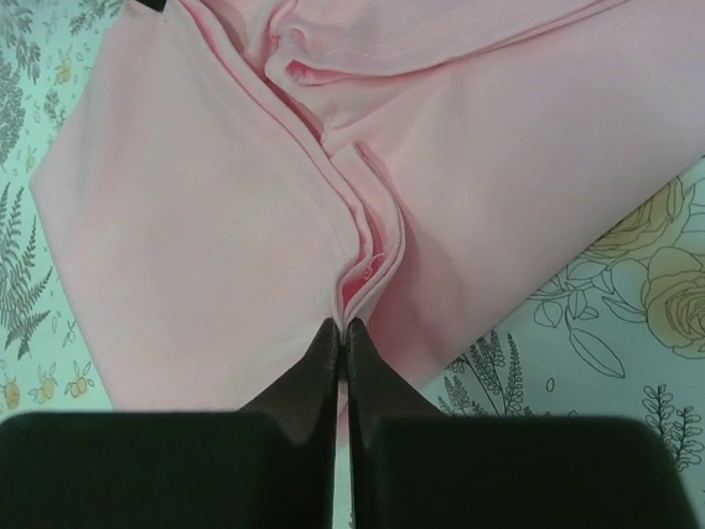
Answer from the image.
**Question:** Looking at this photo, what's the depth of pixel (214, 77)?
(a) 225 mm
(b) 127 mm
(c) 399 mm
**Answer:** (a)

**Question:** Looking at this photo, what's the depth of pixel (43, 148)?
(a) 328 mm
(b) 184 mm
**Answer:** (a)

**Question:** Can you tell me which is farther away, pixel (13, 354) or pixel (648, 31)?
(a) pixel (648, 31)
(b) pixel (13, 354)
**Answer:** (b)

**Question:** How far away does pixel (105, 112) sit from the point where this was shot?
(a) 128 mm
(b) 265 mm
**Answer:** (b)

**Question:** Give me the range from the camera to pixel (648, 228).
(a) 238 mm
(b) 153 mm
**Answer:** (b)

**Question:** Compute the norm of the vector from pixel (105, 112) to pixel (177, 87).
(a) 55 mm
(b) 96 mm
**Answer:** (a)

